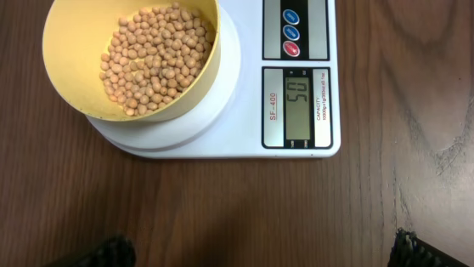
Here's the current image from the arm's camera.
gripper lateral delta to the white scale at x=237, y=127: 2 cm left
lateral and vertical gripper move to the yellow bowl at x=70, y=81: 13 cm left, 4 cm up
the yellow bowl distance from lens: 18 cm
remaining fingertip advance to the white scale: 13 cm
